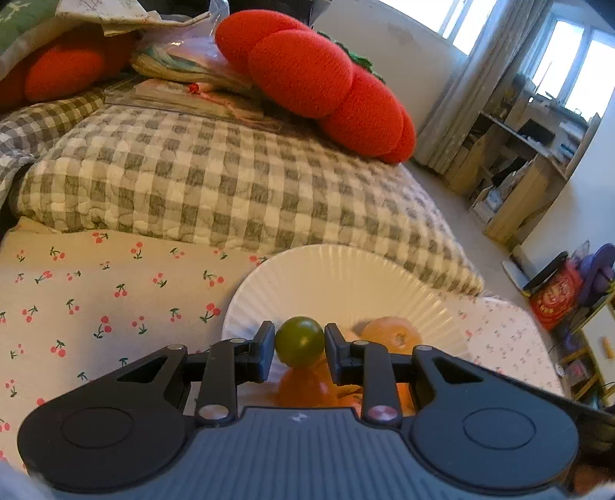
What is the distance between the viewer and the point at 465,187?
202.1 centimetres

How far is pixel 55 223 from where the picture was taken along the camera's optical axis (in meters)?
0.20

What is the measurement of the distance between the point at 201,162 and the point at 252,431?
0.792 feet

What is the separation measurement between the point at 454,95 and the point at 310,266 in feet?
7.31

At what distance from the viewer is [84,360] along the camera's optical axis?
0.492ft

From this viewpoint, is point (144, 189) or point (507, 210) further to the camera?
point (507, 210)

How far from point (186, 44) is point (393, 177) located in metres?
0.40

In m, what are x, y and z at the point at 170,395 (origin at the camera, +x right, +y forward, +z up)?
(-0.036, 0.068, -0.037)

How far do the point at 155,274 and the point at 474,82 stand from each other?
2.36 meters

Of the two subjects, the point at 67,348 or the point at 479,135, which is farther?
the point at 479,135

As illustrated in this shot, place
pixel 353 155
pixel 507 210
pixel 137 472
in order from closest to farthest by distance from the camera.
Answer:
pixel 137 472 → pixel 353 155 → pixel 507 210

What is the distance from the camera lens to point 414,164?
2.07 m

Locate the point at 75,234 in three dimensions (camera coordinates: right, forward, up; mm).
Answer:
(-206, 206, 27)

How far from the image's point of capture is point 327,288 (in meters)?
0.24

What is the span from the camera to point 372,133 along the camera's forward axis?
33.6 centimetres

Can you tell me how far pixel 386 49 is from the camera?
1.60 meters

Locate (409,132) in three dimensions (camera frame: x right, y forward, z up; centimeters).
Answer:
(17.6, 39.5, 20.7)

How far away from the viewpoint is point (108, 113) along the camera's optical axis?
0.816 feet

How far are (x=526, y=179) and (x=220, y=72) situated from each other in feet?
6.05

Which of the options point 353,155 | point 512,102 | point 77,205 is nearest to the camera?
point 77,205

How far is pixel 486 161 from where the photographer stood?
185.8 cm

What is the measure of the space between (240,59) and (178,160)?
181 mm

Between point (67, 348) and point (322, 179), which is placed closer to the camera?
point (67, 348)
